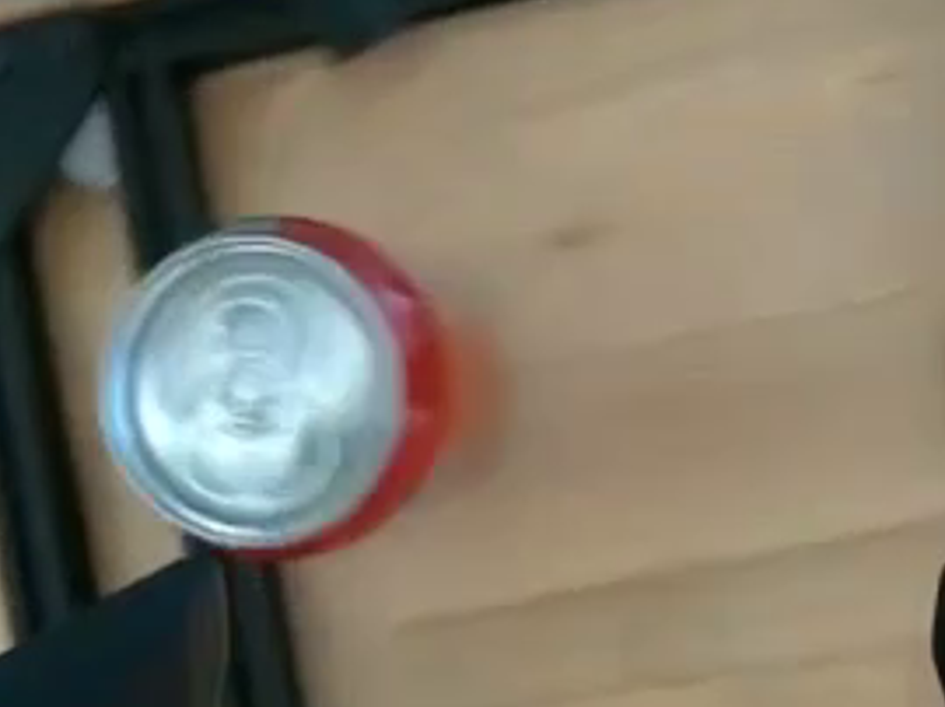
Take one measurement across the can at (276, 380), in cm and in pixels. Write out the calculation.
Real size ≈ 5.9 cm
Edge pixels: (276, 218), (276, 554)
Size in the image = 554 - 218 = 336 px
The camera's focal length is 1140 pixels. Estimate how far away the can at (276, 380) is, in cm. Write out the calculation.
Distance from the camera = focal length * real size / size in the image = 1140 * 5.9 / 336 = 20.0 cm
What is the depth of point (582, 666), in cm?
31.9
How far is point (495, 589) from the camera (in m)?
0.322
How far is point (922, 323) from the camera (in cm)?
30.3
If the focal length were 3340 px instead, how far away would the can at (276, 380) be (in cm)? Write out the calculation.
Distance from the camera = focal length * real size / size in the image = 3340 * 5.9 / 336 = 58.6 cm
